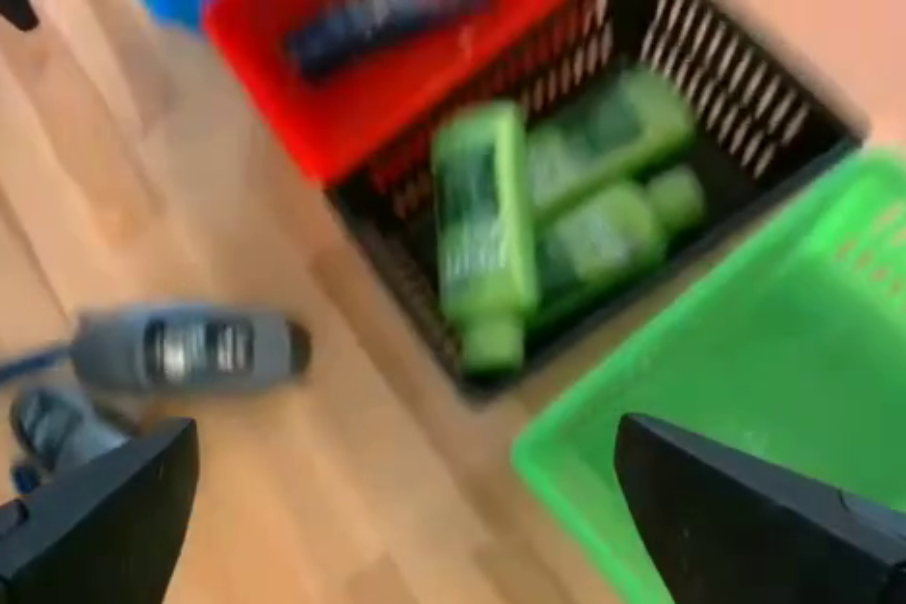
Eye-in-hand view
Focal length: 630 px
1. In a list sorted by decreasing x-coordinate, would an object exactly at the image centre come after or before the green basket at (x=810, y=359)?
after
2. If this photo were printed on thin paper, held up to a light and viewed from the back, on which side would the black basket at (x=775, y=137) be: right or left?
left
